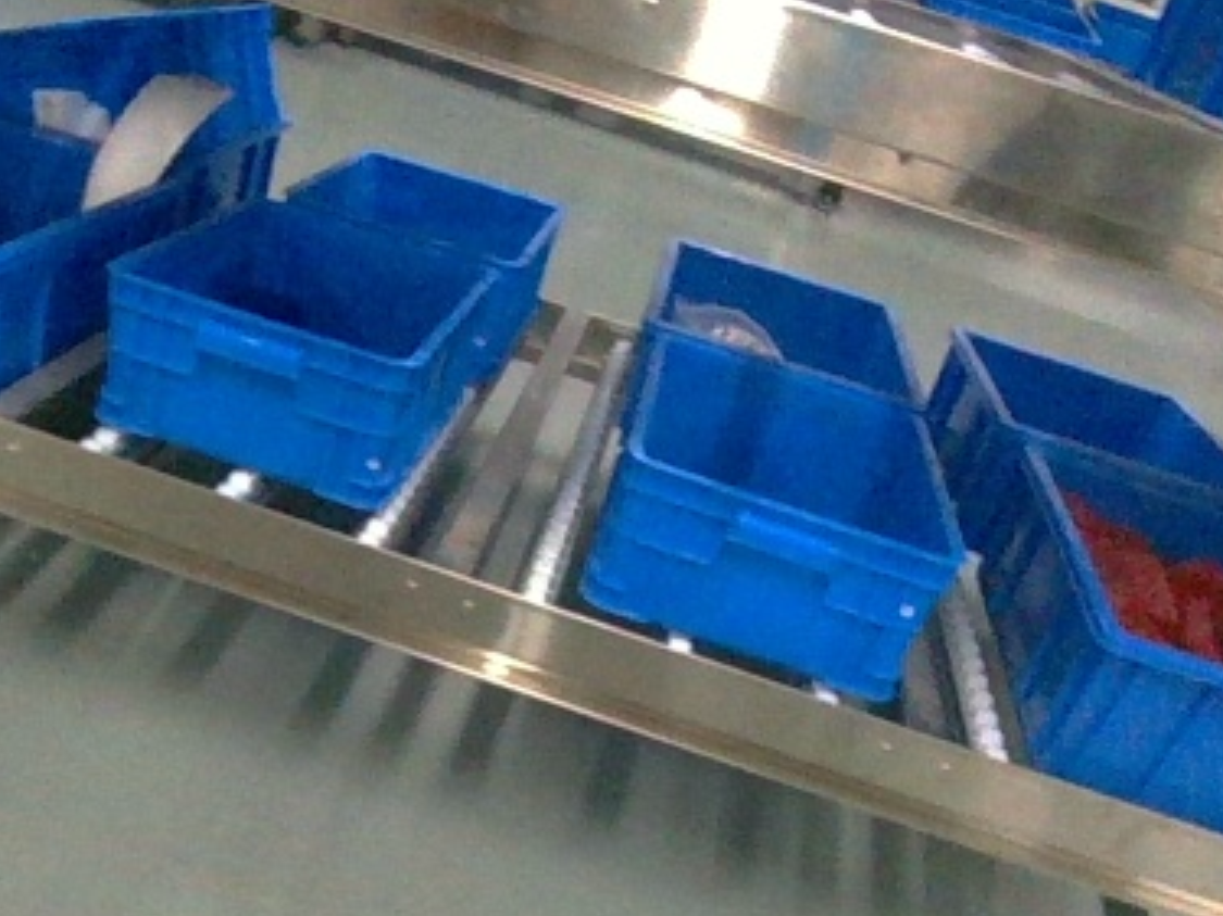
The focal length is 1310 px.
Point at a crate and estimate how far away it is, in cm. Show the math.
Pixel: (774, 526)
Endpoints: (621, 462), (955, 574)
Size in pixels = sqrt((955 - 621)^2 + (574 - 462)^2) = 352 px
True size: about 31.8 cm
Depth = focal length * true size / size in pixels = 1310 * 31.8 / 352 = 118.3 cm
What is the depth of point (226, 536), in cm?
125.8
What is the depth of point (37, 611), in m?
1.65
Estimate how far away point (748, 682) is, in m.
1.21
